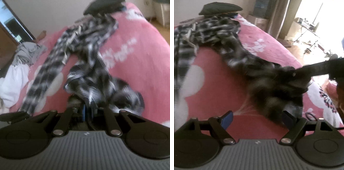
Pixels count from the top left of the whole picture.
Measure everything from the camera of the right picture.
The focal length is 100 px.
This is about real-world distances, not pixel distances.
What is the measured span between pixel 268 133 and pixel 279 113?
0.157ft

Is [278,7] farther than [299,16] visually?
No

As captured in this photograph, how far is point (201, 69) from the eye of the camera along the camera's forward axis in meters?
0.226

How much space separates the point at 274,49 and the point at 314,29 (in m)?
1.684

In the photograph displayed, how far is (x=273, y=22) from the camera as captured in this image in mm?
1378

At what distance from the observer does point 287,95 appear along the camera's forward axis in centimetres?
20.2

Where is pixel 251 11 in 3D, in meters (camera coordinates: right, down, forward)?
(-0.127, -1.288, 1.345)

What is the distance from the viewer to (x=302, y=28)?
62.94 inches

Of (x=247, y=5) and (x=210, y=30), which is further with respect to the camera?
(x=247, y=5)

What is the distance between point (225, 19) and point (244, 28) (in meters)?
0.126

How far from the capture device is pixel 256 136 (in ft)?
0.546

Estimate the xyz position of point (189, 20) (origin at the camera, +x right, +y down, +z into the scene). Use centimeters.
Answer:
(-50.3, -48.3, 45.8)

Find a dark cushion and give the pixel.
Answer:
[220, 8]

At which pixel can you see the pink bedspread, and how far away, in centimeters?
[220, 73], 23.5 centimeters

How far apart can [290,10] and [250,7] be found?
0.715 metres

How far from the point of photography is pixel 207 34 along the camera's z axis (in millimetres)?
287

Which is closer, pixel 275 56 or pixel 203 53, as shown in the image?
pixel 203 53

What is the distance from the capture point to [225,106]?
18.9 centimetres

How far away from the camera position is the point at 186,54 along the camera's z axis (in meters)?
0.215
